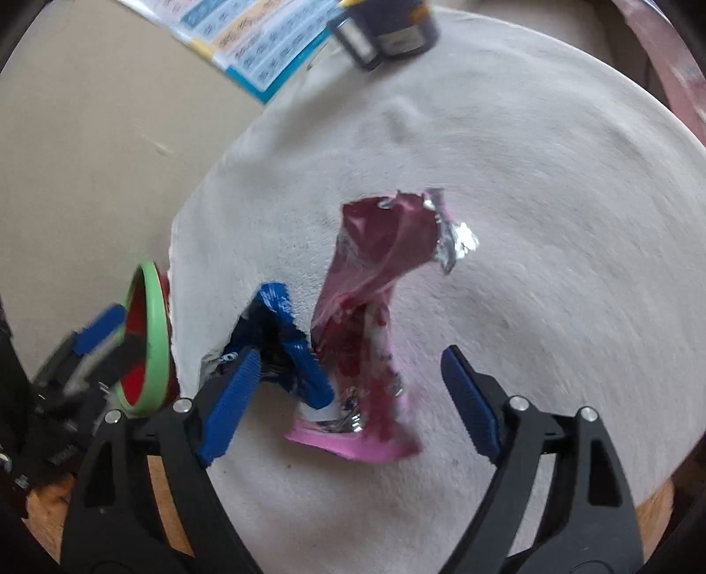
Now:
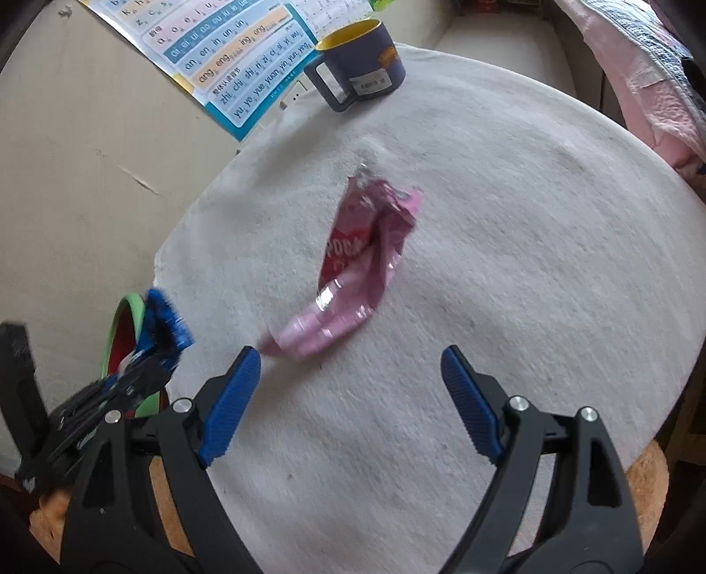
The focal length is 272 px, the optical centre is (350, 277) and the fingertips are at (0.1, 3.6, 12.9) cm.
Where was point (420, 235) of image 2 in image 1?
[454, 212]
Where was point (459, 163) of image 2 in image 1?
[503, 132]
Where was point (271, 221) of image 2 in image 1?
[288, 188]
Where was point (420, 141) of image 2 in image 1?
[458, 104]
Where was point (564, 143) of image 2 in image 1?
[619, 123]
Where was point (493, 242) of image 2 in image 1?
[538, 227]
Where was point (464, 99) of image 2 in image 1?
[509, 63]
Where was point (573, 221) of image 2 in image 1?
[629, 215]
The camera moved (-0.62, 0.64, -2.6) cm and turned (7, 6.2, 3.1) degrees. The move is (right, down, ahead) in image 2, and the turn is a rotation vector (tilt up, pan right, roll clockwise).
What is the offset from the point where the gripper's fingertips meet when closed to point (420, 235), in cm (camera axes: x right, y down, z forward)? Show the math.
In image 1: (454, 212)
Lens distortion: small
Without the rotation = (454, 212) rotated by (-7, -6.2, -3.1) degrees = (417, 243)
Shift in y = 243 - 235 = 8 px, too small to triangulate
Depth by eye ~ 17.9 cm
Right of the camera ~ 4.8 cm
Down from the camera ~ -2.8 cm
Offset = (right, down, depth) - fingertips = (4.8, -2.8, 17.9) - (0.1, 3.6, 12.9) = (4.7, -6.4, 5.0) cm
Between the fingers? no
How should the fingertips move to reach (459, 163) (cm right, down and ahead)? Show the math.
In image 1: (503, 132)
Lens distortion: too large to triangulate
Depth by eye ~ 18.4 cm
Right of the camera ~ 8.4 cm
Down from the camera ~ -8.7 cm
Offset = (right, down, depth) - fingertips = (8.4, -8.7, 18.4) - (0.1, 3.6, 12.9) = (8.3, -12.3, 5.5) cm
Between the fingers? no
